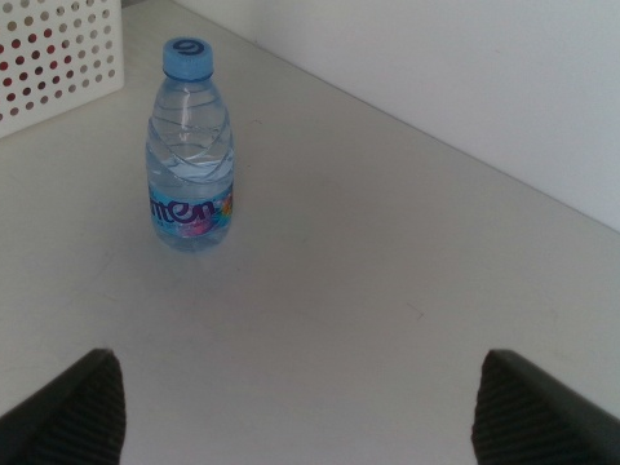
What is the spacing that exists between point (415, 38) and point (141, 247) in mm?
327

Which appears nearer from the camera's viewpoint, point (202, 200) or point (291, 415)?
point (291, 415)

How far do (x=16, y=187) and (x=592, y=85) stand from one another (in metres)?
0.50

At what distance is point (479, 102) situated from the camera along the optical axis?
0.57 m

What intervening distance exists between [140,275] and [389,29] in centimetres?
34.2

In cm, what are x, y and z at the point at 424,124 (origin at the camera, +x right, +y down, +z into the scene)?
(11.8, -11.2, 61.8)

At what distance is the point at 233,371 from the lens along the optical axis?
1.289 ft

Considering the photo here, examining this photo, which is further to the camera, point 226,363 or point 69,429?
point 226,363

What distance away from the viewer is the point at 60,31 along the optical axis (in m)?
0.51

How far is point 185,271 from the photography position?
1.483 ft

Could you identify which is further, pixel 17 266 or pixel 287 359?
pixel 17 266

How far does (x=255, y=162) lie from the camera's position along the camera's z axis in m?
0.57

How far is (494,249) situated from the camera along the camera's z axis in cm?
51.9

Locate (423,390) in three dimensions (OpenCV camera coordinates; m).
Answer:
(0.076, 0.107, 0.404)

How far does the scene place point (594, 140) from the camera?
0.53 meters

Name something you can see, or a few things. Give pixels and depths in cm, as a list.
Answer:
- dustbin [21,71]: 50.5 cm
- bottle [193,146]: 39.8 cm

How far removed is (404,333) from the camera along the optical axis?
437 mm

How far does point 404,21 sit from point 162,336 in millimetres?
374
